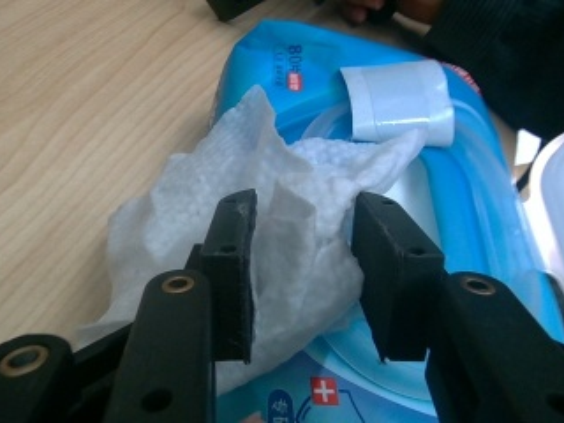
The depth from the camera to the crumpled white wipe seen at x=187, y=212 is 0.11 metres.
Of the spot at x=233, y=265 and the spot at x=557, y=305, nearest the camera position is the spot at x=233, y=265.
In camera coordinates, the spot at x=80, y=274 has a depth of 0.16 metres.
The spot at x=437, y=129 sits 0.15 metres from the camera.
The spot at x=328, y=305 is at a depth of 0.09 metres.
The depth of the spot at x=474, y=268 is 0.13 metres.
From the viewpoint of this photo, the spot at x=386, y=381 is 0.10 metres away.
